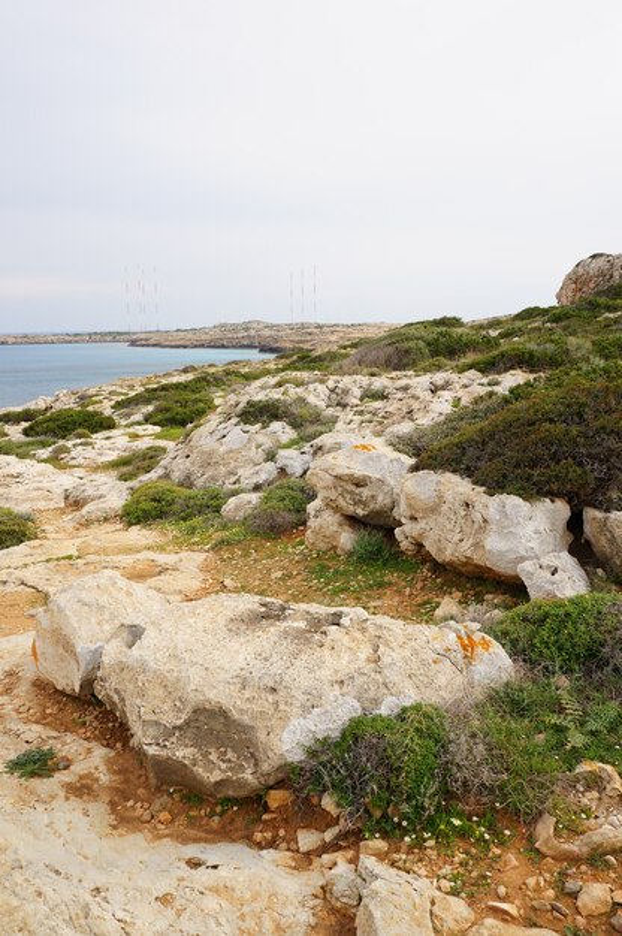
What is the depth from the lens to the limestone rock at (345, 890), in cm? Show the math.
Edge pixels: (341, 861), (341, 910)
Real span parallel to the image plane ≈ 30.1 cm
Span in pixels = 910 - 861 = 49 px
Focal length ≈ 600 px
Depth = focal length × real span / span in pixels = 600 × 30.1 / 49 = 368.6 cm
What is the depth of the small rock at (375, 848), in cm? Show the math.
Edge pixels: (358, 848), (388, 848)
Real span parallel to the image plane ≈ 19.4 cm
Span in pixels = 388 - 358 = 30 px
Depth = focal length × real span / span in pixels = 600 × 19.4 / 30 = 388.0 cm
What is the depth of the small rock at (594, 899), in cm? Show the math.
Edge pixels: (576, 900), (612, 900)
Real span parallel to the image plane ≈ 21.2 cm
Span in pixels = 612 - 576 = 36 px
Depth = focal length × real span / span in pixels = 600 × 21.2 / 36 = 353.3 cm
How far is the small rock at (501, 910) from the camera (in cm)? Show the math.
Edge pixels: (486, 902), (520, 915)
Real span parallel to the image plane ≈ 20.7 cm
Span in pixels = √((520 - 486)² + (915 - 902)²) = 36 px
Depth = focal length × real span / span in pixels = 600 × 20.7 / 36 = 345.0 cm
